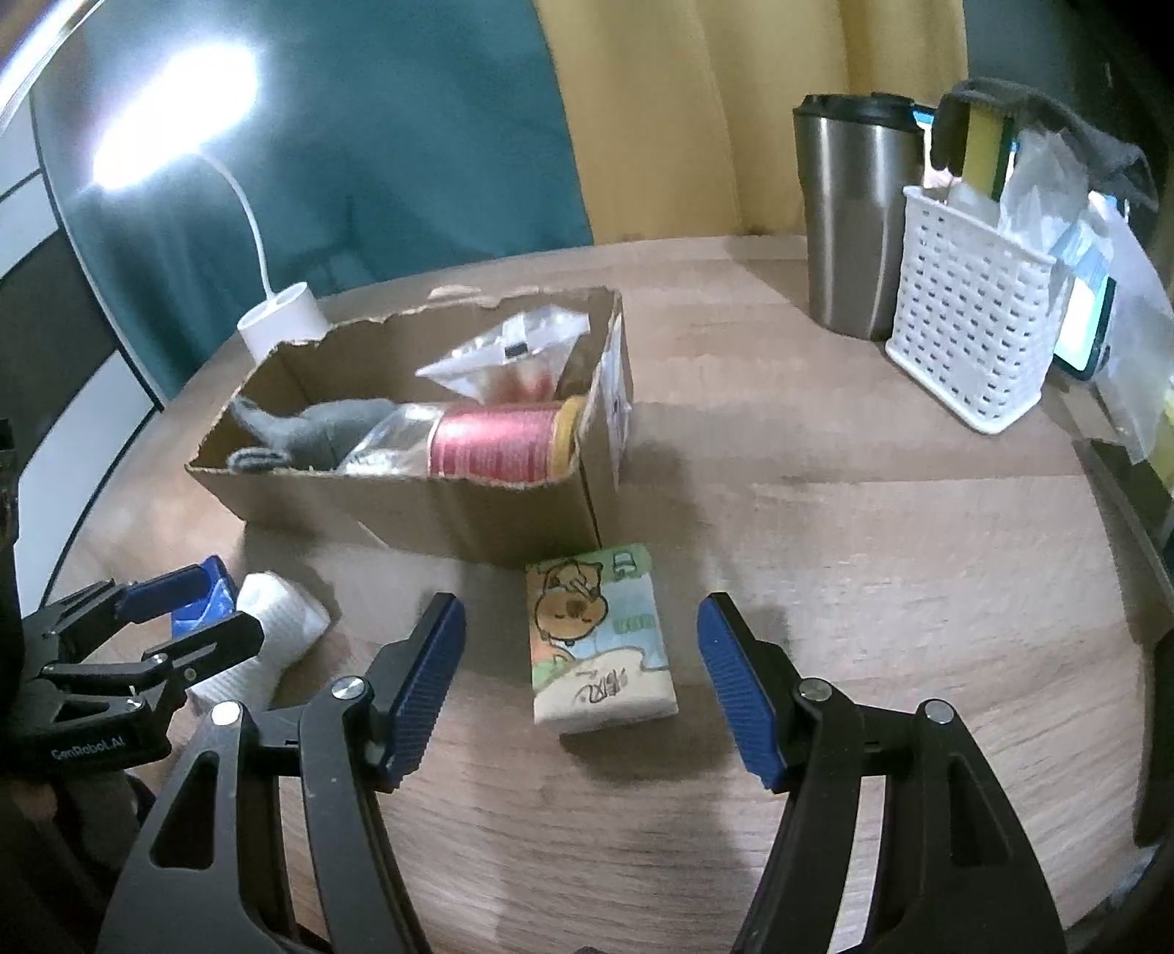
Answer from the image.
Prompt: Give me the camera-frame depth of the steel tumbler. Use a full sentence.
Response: Relative to the camera, the steel tumbler sits at a depth of 202 mm.

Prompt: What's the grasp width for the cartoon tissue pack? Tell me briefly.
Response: Edge to edge, the cartoon tissue pack spans 45 mm.

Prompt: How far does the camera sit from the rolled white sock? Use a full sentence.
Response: Along the camera's viewing axis, the rolled white sock is 165 mm out.

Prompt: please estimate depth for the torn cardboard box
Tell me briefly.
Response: The depth of the torn cardboard box is 157 mm.

